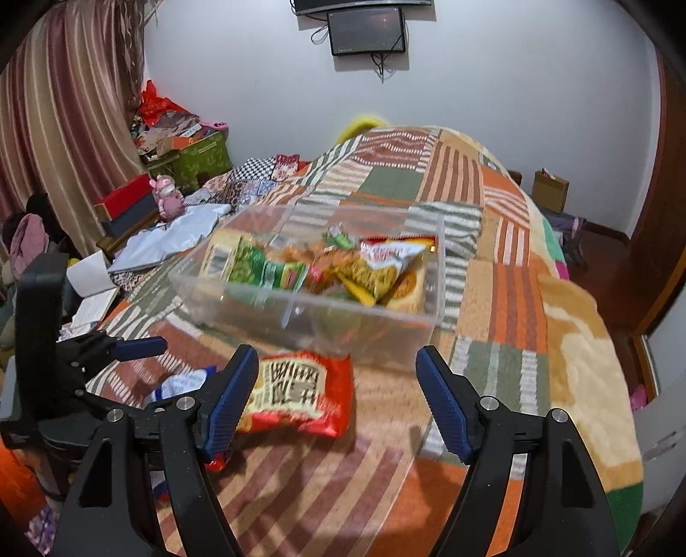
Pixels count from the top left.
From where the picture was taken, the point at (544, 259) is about 34.2 centimetres away.
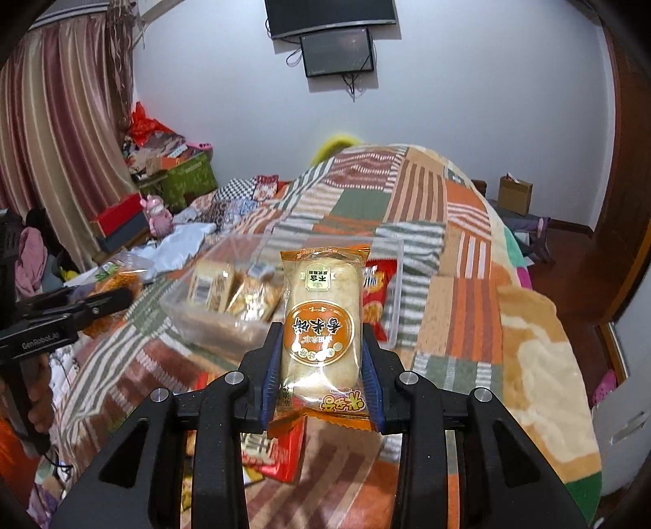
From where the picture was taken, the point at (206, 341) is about 27.3 centimetres away.
